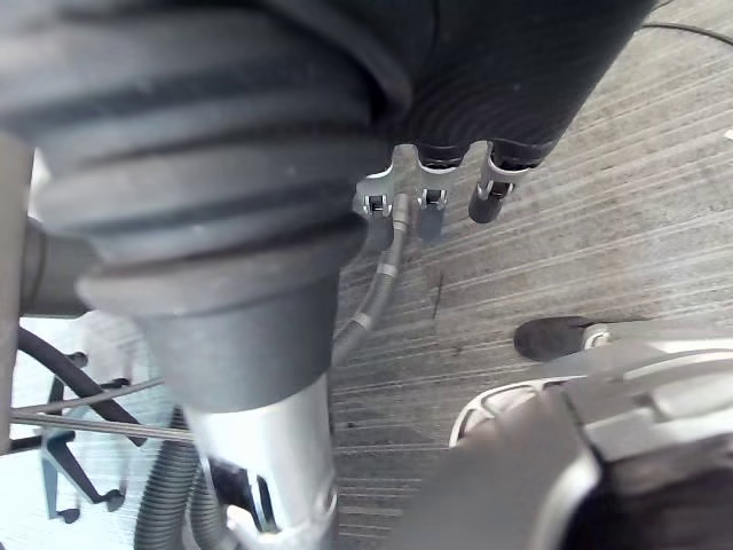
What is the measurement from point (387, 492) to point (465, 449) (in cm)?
66.6

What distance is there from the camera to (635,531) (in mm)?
89

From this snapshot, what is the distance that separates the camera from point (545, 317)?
0.583 meters

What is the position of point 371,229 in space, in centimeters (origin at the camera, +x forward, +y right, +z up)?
(20.0, 0.8, 3.4)

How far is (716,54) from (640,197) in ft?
0.790

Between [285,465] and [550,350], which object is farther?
[550,350]

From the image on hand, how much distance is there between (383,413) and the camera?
0.713m

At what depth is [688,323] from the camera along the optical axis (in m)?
0.491

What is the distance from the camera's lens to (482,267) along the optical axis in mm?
642

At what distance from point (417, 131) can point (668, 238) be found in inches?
24.39

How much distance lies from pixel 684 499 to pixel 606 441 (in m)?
0.020

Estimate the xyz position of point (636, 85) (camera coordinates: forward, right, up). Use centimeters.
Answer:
(55.1, 44.8, 32.9)

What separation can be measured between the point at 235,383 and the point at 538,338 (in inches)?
24.71

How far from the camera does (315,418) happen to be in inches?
2.39

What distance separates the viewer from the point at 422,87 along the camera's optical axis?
68 millimetres

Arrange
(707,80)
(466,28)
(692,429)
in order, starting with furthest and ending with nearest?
(707,80)
(692,429)
(466,28)

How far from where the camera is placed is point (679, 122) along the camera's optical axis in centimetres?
51.8

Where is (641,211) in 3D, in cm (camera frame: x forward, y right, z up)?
(53.1, 43.6, 12.0)

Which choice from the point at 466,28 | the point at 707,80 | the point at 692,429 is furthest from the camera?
the point at 707,80

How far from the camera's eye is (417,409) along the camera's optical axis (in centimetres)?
67.8

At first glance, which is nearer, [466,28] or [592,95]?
[466,28]

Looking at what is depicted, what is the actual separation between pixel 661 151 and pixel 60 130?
723 millimetres

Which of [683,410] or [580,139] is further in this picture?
[580,139]
